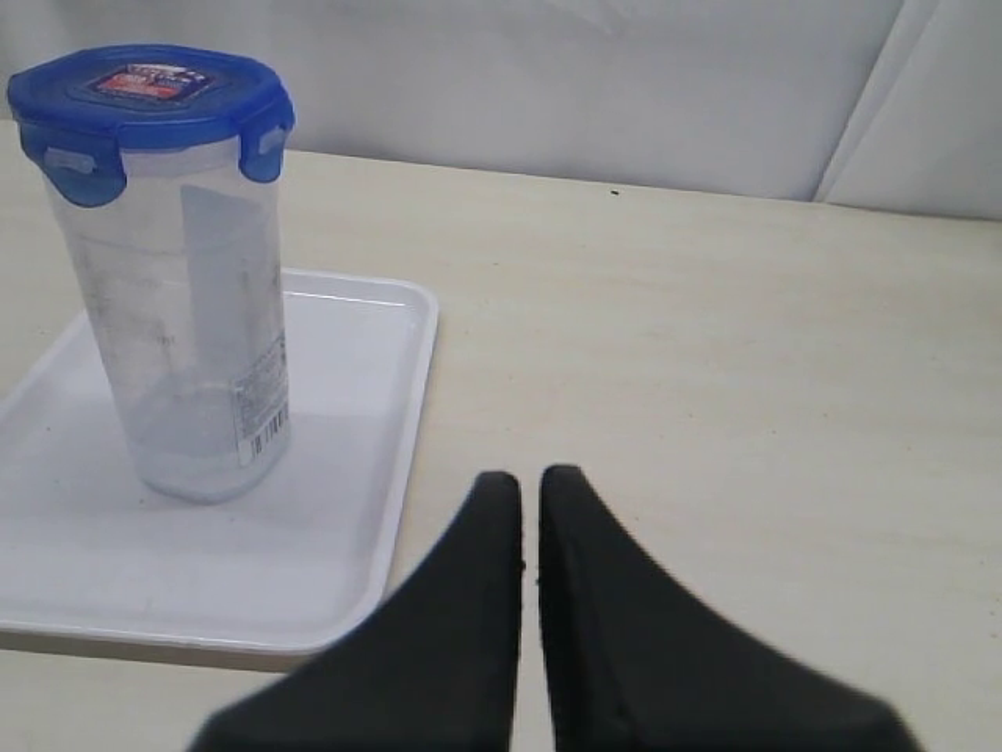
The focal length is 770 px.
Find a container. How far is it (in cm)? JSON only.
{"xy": [187, 329], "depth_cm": 28.4}
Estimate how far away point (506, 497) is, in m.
0.104
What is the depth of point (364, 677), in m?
0.062
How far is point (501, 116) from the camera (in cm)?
64.5
